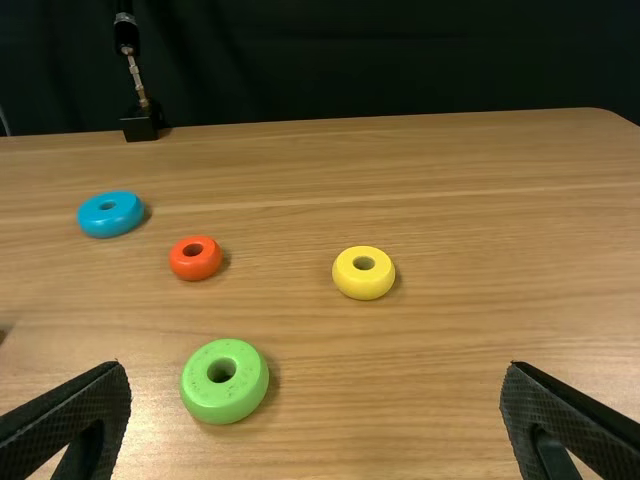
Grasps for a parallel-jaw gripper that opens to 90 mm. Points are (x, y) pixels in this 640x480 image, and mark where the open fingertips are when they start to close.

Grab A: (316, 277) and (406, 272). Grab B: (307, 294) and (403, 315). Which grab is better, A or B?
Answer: A

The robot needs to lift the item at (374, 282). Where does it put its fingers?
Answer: [[319, 276], [406, 281]]

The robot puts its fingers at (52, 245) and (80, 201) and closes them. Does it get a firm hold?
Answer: No

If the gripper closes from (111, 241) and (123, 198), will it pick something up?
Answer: Yes

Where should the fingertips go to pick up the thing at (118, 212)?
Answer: [[70, 234], [154, 206]]

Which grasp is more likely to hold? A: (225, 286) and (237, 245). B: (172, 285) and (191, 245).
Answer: B

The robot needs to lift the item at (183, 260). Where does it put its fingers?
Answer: [[159, 275], [234, 253]]

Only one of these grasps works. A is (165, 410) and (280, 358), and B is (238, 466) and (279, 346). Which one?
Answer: A

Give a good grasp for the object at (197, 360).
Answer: [[167, 413], [283, 364]]

